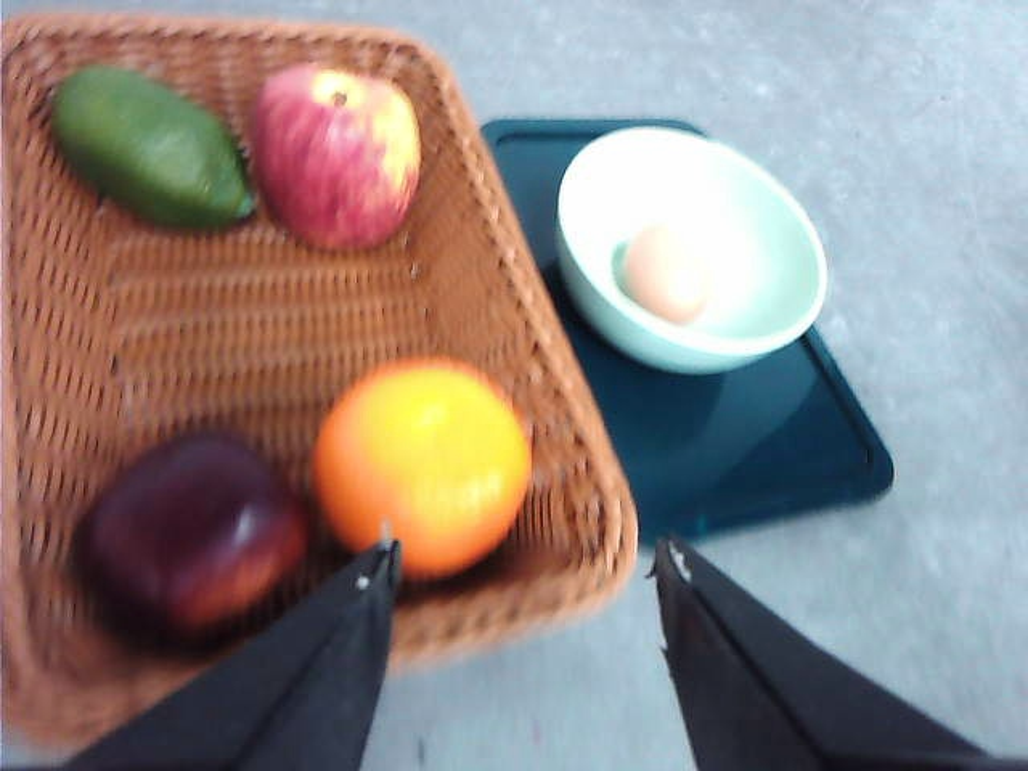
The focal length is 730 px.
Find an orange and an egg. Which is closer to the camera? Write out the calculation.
Orange: at (423, 456), depth ≈ 24.1 cm
Egg: at (665, 277), depth ≈ 38.2 cm
Depths: 24.1 < 38.2
Closer to the camera: orange
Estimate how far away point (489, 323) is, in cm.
31.2
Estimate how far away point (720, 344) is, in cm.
31.1
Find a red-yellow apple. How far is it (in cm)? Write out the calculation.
Pixel: (338, 145)
Opposite edges: (335, 71), (335, 246)
Apparent size = 246 - 71 = 175 px
True size ≈ 7.5 cm
Distance = focal length * true size / apparent size = 730 * 7.5 / 175 = 31.3 cm
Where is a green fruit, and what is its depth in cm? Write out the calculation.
Pixel: (145, 145)
Opposite edges: (120, 203), (187, 99)
Apparent size = sqrt((187 - 120)^2 + (203 - 99)^2) = 124 px
True size ≈ 5.1 cm
Distance = focal length * true size / apparent size = 730 * 5.1 / 124 = 30.0 cm
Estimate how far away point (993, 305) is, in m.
0.489
